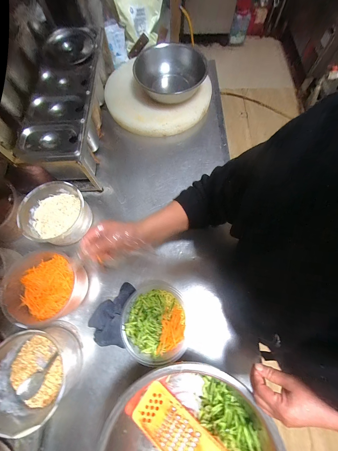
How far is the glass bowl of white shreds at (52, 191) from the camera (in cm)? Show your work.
Edge pixels: (16, 214), (92, 214)
True span ≈ 22.2 cm
Span in the image = 92 - 16 = 76 px
Focal length ≈ 180 px
Distance = focal length × true span / span in the image = 180 × 22.2 / 76 = 52.6 cm
